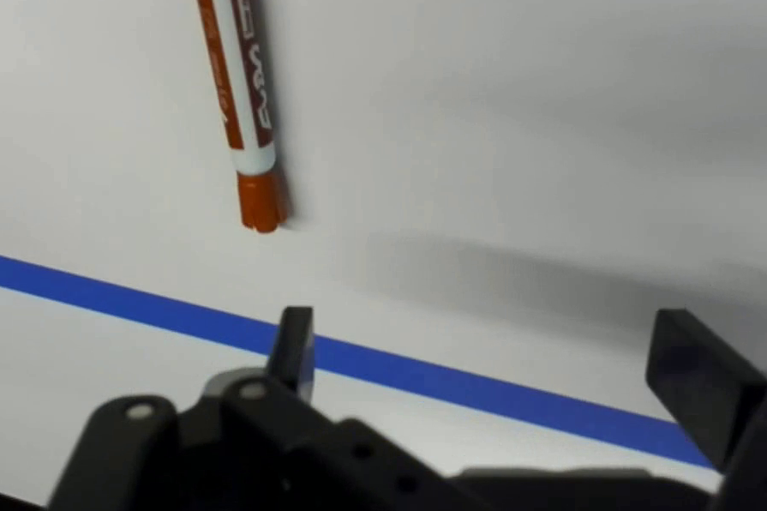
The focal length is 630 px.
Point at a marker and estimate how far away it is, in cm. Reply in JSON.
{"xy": [266, 200], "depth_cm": 24.5}
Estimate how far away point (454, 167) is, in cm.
22.7
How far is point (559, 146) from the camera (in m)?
0.21
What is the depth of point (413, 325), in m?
0.28
